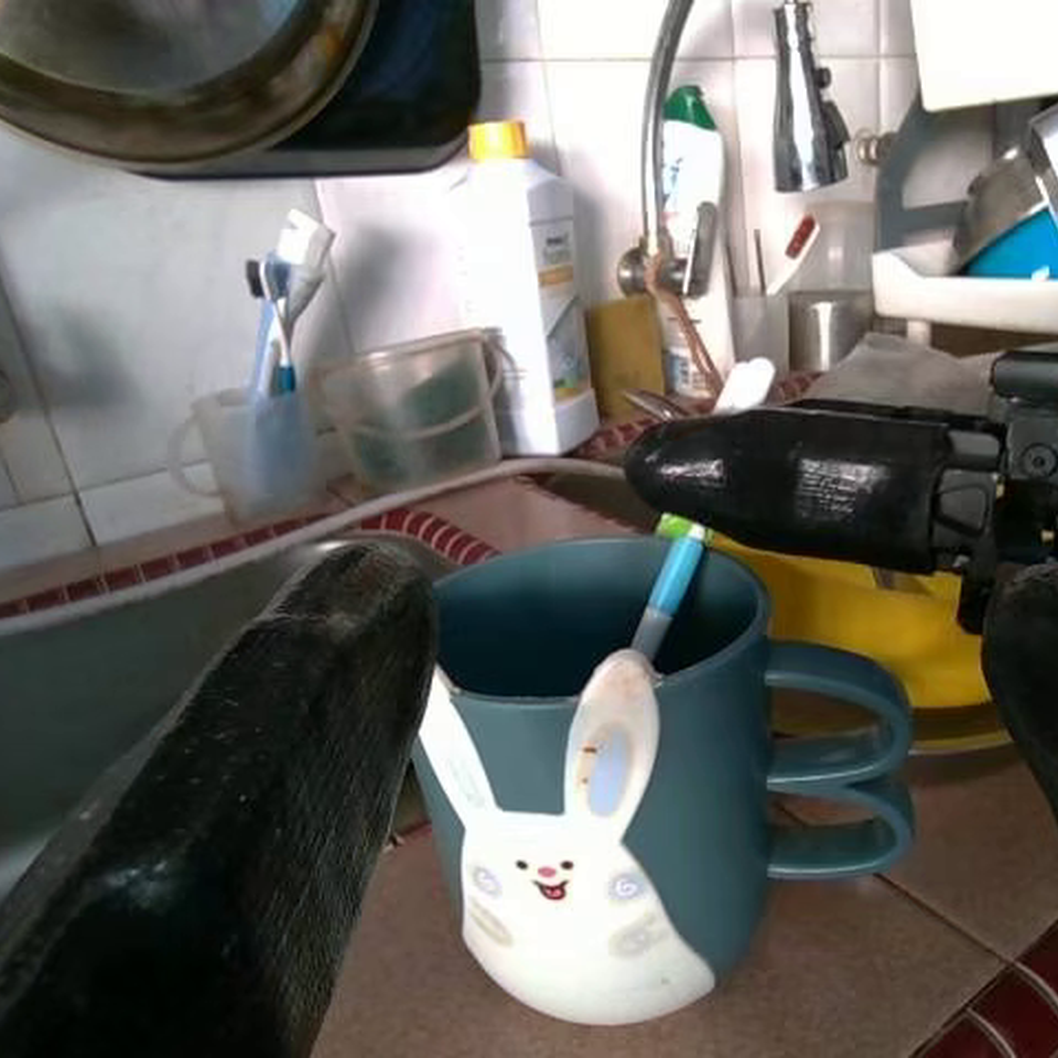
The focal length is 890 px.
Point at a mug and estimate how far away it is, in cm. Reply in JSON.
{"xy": [596, 781], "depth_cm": 16.6}
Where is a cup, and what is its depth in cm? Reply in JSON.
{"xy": [258, 441], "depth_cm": 54.0}
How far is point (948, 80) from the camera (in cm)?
70.4
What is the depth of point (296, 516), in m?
0.559
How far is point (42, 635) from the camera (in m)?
0.470
